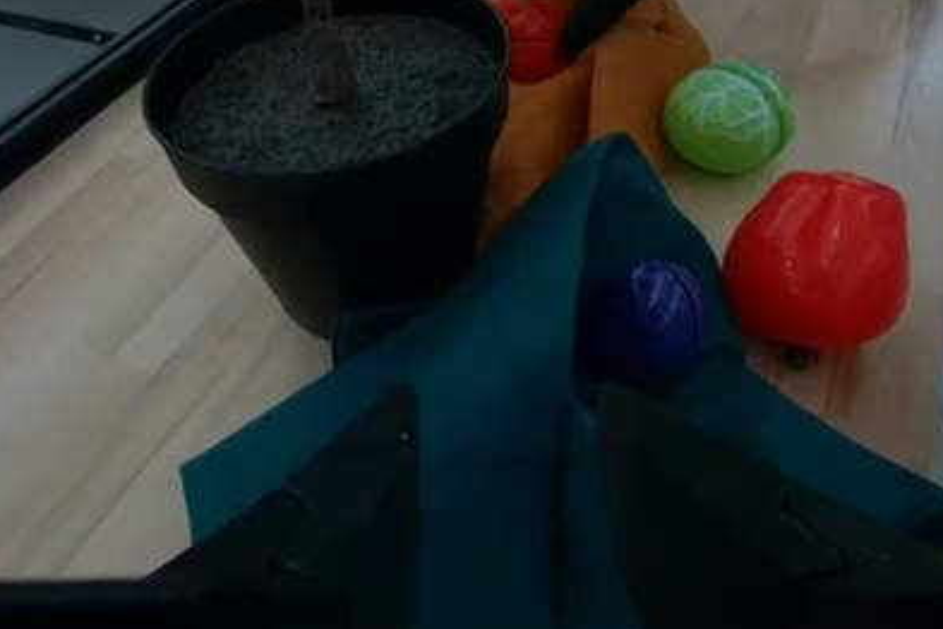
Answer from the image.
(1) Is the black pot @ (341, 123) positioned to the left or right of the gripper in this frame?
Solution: Left.
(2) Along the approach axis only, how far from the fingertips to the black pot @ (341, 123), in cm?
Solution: 16.0 cm.
